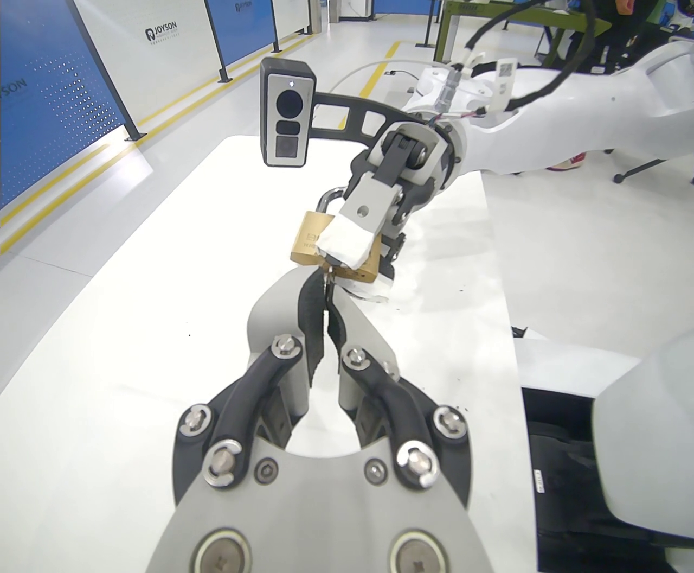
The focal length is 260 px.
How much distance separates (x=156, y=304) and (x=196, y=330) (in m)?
0.080

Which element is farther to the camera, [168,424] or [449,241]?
[449,241]

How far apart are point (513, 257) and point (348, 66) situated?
3.291m

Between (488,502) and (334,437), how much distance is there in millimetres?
147

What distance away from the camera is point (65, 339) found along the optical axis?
319mm

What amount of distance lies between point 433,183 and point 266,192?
0.406 meters

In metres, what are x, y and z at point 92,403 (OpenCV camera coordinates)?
(-0.263, 0.127, 0.271)

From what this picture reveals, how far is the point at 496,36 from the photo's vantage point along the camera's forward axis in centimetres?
363.6

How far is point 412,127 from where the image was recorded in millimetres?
145

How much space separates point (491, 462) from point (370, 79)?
3.678 m

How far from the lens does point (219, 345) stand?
0.311 meters

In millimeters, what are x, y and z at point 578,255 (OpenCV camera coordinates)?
(1257, -168, 1230)

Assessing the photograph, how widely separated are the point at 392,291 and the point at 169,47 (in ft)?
10.428

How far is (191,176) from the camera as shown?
1.747 feet

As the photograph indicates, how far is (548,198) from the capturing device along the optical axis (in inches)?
58.93

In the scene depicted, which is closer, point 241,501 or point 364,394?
point 241,501

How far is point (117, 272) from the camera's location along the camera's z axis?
15.17 inches

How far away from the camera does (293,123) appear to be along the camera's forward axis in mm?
182

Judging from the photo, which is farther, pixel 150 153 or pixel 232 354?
pixel 150 153

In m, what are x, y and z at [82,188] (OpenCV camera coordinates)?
(-1.667, -0.683, 1.645)

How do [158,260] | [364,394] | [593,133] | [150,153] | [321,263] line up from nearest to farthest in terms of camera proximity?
[364,394] < [321,263] < [593,133] < [158,260] < [150,153]

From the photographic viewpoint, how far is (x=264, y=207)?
46.4cm

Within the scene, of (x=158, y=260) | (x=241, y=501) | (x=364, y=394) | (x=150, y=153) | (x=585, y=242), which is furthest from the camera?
(x=150, y=153)
